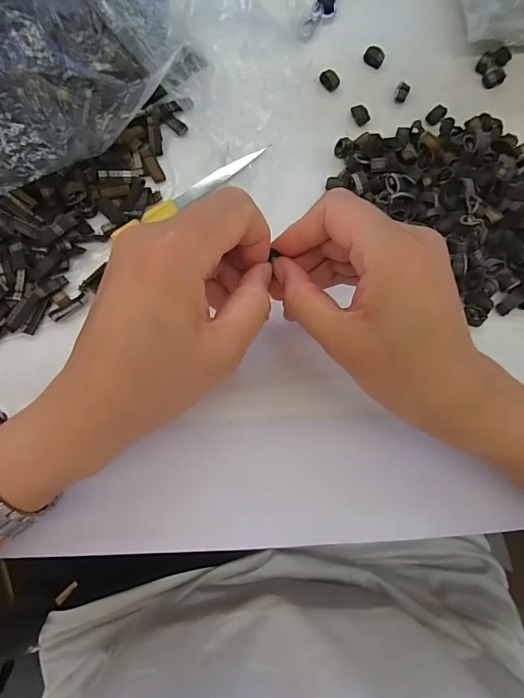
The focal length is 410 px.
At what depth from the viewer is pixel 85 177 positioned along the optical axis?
314 millimetres

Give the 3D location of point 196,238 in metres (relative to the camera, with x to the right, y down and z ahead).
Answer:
(-0.030, -0.050, 0.187)

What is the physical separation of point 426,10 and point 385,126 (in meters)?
0.139

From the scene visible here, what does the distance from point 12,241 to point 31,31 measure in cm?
13.5

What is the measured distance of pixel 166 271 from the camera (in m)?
0.179

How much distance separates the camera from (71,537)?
0.273 metres

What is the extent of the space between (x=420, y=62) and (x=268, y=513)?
0.405 m

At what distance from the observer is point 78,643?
0.385 meters

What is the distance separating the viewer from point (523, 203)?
0.299m

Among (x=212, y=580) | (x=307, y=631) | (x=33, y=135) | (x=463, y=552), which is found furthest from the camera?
(x=463, y=552)

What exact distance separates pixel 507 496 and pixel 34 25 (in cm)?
44.4

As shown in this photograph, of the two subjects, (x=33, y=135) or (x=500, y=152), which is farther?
(x=500, y=152)

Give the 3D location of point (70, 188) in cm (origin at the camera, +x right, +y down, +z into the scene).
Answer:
(-14.5, -12.2, 31.3)

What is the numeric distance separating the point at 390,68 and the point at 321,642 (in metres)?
0.462

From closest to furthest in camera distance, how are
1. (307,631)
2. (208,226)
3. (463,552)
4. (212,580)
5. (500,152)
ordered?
(208,226)
(307,631)
(500,152)
(212,580)
(463,552)

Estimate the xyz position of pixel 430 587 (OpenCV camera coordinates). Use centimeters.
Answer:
(16.6, 23.6, 41.0)

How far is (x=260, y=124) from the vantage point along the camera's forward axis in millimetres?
342

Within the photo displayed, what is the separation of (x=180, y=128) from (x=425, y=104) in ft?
0.685

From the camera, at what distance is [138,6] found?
29.7 cm

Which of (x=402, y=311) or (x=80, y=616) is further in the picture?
(x=80, y=616)

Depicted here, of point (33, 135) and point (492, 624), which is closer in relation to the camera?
point (33, 135)

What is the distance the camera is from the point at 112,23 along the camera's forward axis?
0.287 meters

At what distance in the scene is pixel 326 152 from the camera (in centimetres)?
34.4
